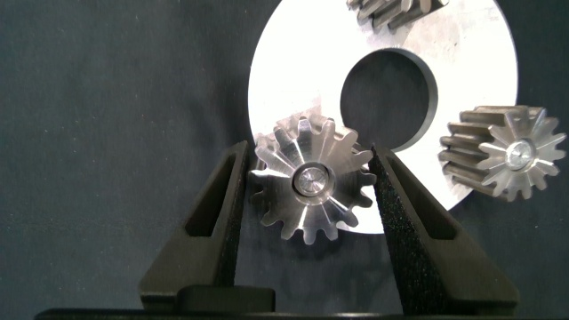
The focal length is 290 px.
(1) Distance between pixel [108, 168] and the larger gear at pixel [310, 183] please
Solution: Around 101 millimetres, point to point.
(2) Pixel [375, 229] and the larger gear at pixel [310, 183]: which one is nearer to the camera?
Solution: The larger gear at pixel [310, 183] is the nearer one.
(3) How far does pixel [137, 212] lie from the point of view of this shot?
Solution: Estimated at 145 millimetres.
